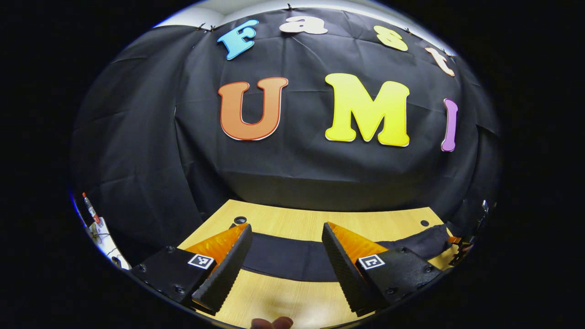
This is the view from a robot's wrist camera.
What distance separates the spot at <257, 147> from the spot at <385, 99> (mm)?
Looks like 545mm.
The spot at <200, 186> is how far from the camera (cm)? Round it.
Close to 68cm.
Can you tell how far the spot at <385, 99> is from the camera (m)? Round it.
Around 0.40m.
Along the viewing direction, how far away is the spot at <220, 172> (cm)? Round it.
Its depth is about 62cm.
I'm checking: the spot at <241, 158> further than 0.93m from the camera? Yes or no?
no
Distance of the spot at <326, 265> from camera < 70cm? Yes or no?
yes
